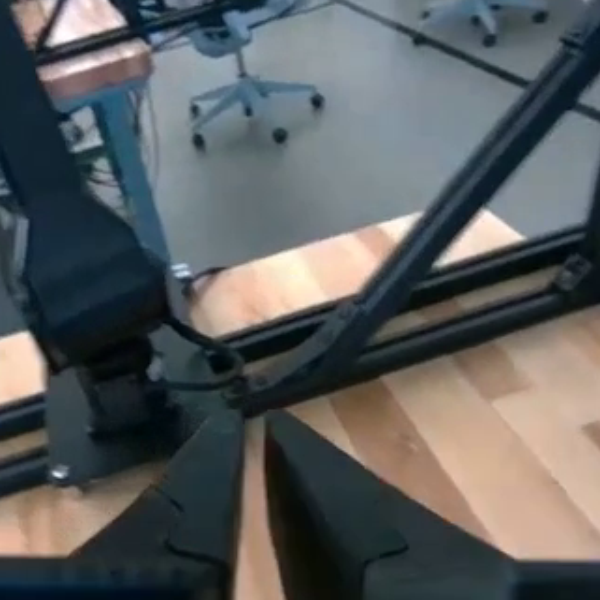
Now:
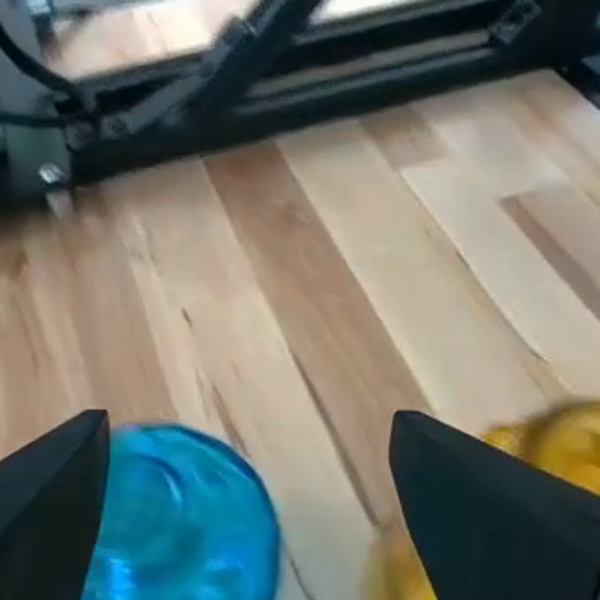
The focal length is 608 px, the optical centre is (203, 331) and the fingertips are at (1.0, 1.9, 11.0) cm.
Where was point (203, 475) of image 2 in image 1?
out of view
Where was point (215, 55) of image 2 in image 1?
[334, 326]
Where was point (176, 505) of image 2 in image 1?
out of view
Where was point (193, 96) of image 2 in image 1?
[318, 357]
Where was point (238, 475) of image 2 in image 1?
out of view
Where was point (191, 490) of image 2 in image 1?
out of view
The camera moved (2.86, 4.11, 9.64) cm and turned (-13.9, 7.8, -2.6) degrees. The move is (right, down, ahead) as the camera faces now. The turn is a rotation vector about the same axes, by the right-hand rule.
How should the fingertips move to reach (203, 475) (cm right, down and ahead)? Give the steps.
In image 1: out of view, so can't triangulate
Depth by eye ≈ 13.2 cm
Right of the camera = (x - centre x) · depth / focal length = (203 - 203) · 13.2 / 608 = 0.0 cm
Down from the camera = (y - centre y) · depth / focal length = (475 - 331) · 13.2 / 608 = 3.1 cm
Offset = (right, down, depth) - fingertips = (0.0, 3.1, 13.2) - (1.0, 1.9, 11.0) = (-1.0, 1.2, 2.2) cm
Would the fingertips close on that exact spot? no
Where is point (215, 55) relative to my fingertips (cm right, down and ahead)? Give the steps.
In image 1: (334, 326)
Lens distortion: small
With the camera's turn undone = (334, 326) rotated by (13.9, -7.8, 2.6) degrees = (255, 181)
Parallax in y = 181 - 55 = 126 px
Pixels from centre = 181 - 331 = -150 px
Depth = (focal length · move down - pixels from centre · move ahead) / parallax = (608 · 4.11 - (-150) · 9.64) / 126 = (2498.88 - (-1446)) / 126 = 3944.88 / 126 = 31.3 cm
Right of the camera ≈ 0.6 cm
Down from the camera ≈ -14.4 cm
Offset = (right, down, depth) - fingertips = (0.6, -14.4, 31.3) - (1.0, 1.9, 11.0) = (-0.4, -16.3, 20.3) cm
Would the fingertips close on that exact spot? no
